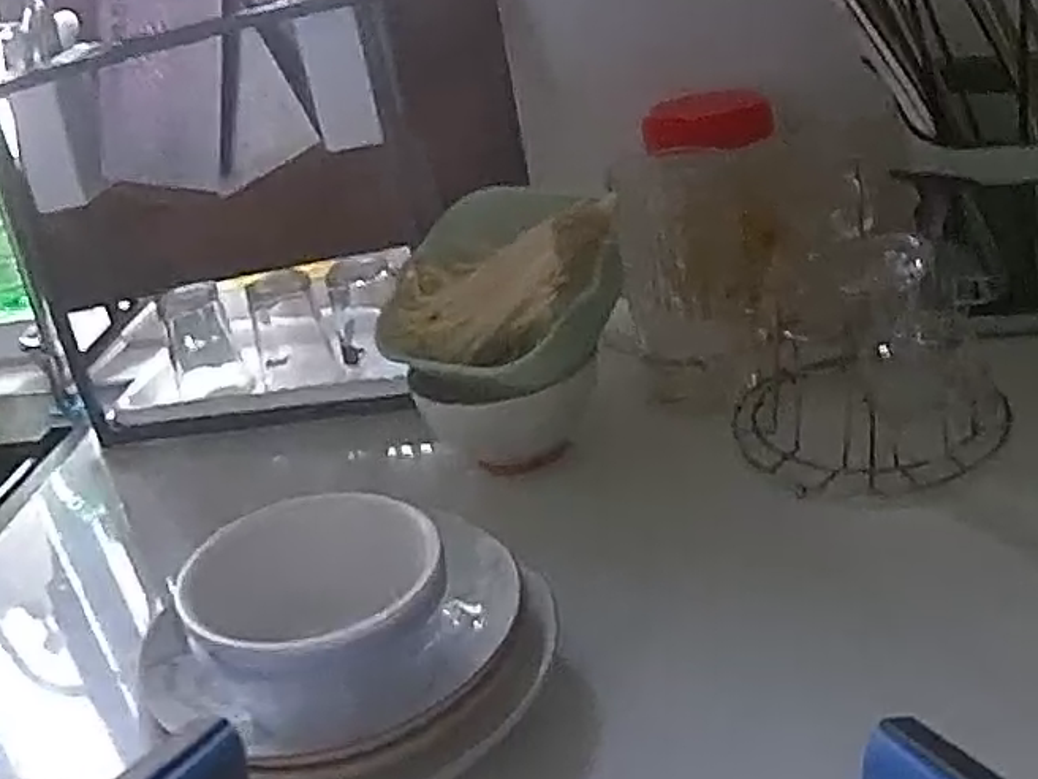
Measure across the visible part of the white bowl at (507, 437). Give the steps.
Physical size ≈ 9.5 cm
Opposite edges: (429, 428), (586, 409)
Size in the image = sqrt((586 - 429)^2 + (428 - 409)^2) = 158 px
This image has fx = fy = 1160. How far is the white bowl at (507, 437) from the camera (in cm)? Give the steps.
Distance from the camera = focal length * physical size / size in the image = 1160 * 9.5 / 158 = 69.7 cm
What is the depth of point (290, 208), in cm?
77.5
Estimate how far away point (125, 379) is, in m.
0.891
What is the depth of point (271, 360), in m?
0.874
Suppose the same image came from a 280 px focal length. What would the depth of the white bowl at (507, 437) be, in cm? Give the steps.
Distance from the camera = focal length * physical size / size in the image = 280 * 9.5 / 158 = 16.8 cm
